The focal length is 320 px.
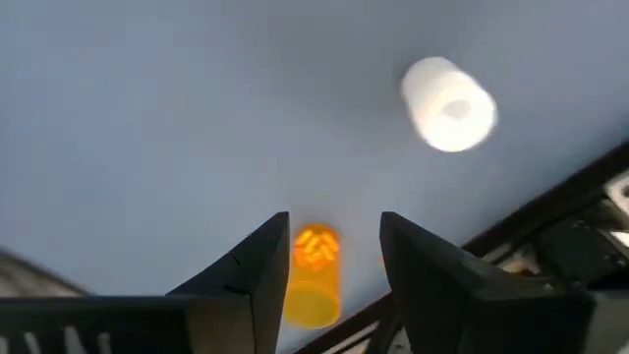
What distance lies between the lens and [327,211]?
0.245 m

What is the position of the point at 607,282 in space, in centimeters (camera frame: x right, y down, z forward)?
(16.0, 5.7, 17.4)

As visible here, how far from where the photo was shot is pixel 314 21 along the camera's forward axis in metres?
0.183

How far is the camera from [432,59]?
18.2 centimetres

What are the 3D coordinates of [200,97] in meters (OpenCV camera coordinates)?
(-0.074, -0.053, 0.213)

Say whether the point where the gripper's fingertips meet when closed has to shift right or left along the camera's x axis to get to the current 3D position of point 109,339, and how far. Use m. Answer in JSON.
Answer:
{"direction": "left", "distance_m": 0.034}

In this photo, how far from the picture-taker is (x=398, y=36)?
18.1 cm

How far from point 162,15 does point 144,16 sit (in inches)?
0.45

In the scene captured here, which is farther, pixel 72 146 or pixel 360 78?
pixel 72 146

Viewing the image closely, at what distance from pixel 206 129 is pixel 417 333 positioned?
18.9cm

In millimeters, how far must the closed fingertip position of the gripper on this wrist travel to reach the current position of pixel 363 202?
131

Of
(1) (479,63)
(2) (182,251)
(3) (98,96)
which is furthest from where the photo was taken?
(2) (182,251)

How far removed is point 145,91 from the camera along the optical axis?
216 mm

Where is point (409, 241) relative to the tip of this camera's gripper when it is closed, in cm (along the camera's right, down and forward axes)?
(1.4, -0.2, -2.6)

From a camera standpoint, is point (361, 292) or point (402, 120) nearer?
point (402, 120)

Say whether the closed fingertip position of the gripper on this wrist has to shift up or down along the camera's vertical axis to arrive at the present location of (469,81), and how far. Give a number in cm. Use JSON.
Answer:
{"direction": "up", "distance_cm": 6.2}

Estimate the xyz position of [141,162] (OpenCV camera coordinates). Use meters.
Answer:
(-0.131, -0.011, 0.244)

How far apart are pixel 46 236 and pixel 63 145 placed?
11.1cm

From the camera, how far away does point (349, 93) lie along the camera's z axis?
20.1 cm

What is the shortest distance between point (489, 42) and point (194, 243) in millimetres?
261

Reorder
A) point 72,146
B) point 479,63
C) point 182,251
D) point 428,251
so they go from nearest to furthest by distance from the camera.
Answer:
1. point 428,251
2. point 479,63
3. point 72,146
4. point 182,251

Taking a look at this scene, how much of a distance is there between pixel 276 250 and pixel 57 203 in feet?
0.943

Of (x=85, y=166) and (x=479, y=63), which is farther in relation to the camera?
(x=85, y=166)

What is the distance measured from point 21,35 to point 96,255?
191 mm

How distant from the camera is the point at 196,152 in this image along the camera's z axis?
0.234 m

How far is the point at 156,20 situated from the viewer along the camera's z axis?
19.3cm

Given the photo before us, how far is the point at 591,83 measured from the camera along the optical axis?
180mm
